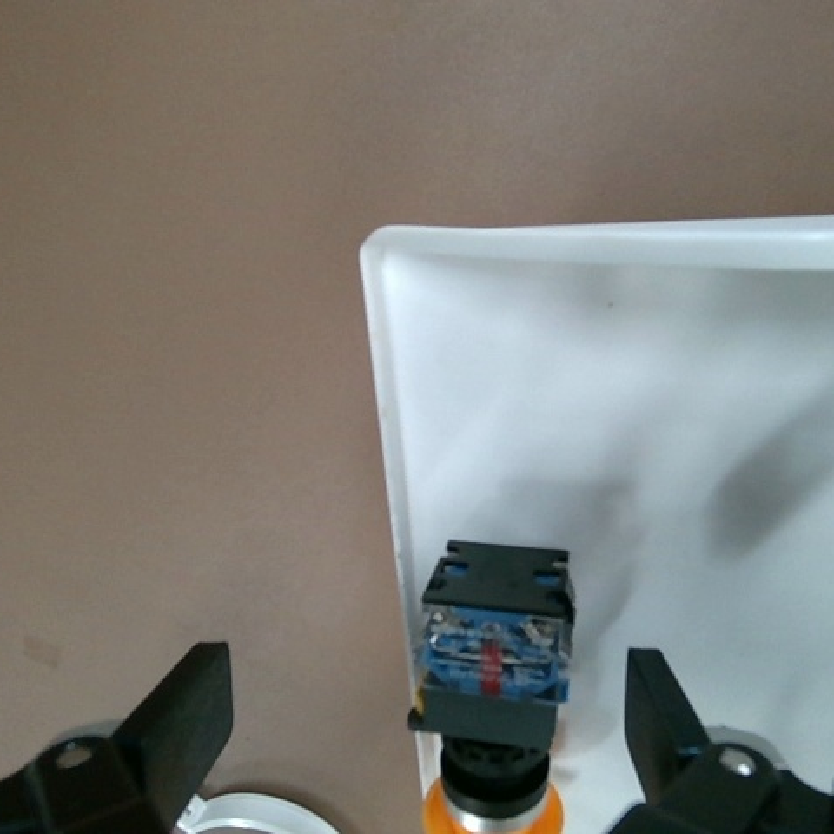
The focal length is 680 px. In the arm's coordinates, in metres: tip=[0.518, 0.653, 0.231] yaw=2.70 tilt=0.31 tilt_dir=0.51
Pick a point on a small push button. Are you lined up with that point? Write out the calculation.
Small push button: pixel (494, 652)
Where the gripper would land: (438, 653)
Gap right in the image ≈ 0.014 m
Gap up in the image ≈ 0.001 m
Image right, in the arm's axes = (cos(yaw), sin(yaw)) = (cos(2.70), sin(2.70)) = (-0.904, 0.427)
Image up, in the arm's axes = (-sin(yaw), cos(yaw)) = (-0.427, -0.904)
Move = gap right × image right + gap up × image up = 0.014 × (-0.904, 0.427) + 0.001 × (-0.427, -0.904) = (-0.013, 0.005) m
New position = tip + move = (0.518, 0.653) + (-0.013, 0.005) = (0.505, 0.658) m
Length of the move = √((-0.013)² + 0.005²) = 0.014 m
Lined up (within 0.02 m)? 0.014 < 0.02, so yes
